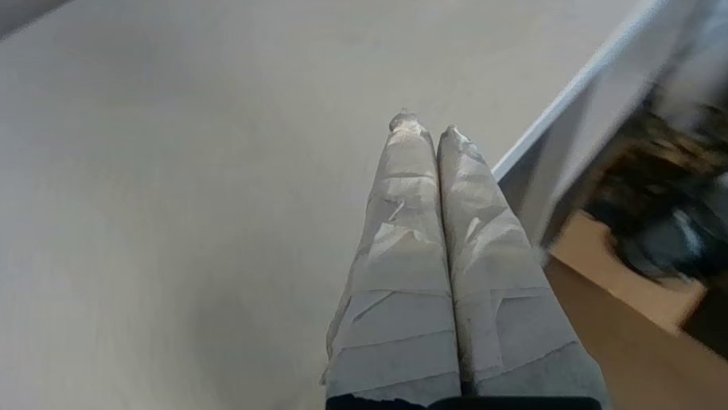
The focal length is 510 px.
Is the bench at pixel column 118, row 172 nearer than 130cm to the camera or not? yes
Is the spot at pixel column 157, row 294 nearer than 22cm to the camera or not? no
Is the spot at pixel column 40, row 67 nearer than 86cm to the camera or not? yes
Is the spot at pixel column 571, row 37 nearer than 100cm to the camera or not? yes
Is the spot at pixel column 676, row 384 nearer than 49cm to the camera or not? no
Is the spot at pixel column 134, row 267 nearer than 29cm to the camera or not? no
